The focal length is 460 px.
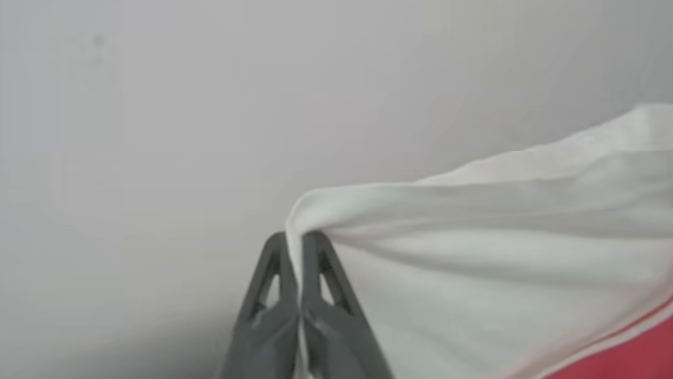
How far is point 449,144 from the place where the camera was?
18.09 inches

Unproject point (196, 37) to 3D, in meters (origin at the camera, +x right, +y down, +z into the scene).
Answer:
(-0.105, -0.114, 0.336)

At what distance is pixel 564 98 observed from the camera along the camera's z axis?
0.448m

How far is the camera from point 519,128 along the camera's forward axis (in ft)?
1.520

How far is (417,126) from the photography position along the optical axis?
43.5cm

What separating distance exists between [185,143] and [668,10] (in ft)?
1.411

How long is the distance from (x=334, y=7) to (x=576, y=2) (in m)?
0.199

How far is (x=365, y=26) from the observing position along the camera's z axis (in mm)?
357

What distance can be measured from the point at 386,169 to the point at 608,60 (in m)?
0.220

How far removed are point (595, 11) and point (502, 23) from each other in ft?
0.265

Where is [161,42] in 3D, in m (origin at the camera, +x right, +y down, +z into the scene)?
(-0.131, -0.110, 0.334)

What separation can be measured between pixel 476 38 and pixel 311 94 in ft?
0.468

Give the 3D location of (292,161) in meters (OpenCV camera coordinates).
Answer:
(-0.042, -0.026, 0.434)

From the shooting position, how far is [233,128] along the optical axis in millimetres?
397

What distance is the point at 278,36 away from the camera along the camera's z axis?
349 mm

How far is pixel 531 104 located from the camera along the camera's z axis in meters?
0.445

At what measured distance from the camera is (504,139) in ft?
1.535
